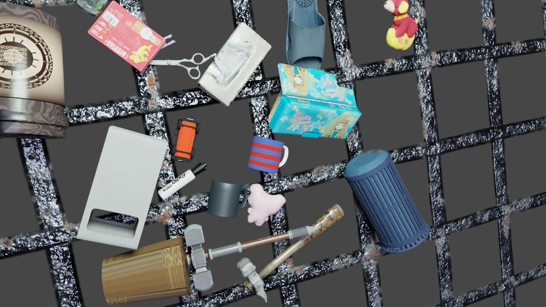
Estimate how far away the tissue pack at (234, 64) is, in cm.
90.6
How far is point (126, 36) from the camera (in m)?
0.831
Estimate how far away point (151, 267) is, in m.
0.791
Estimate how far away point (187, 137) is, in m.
0.868
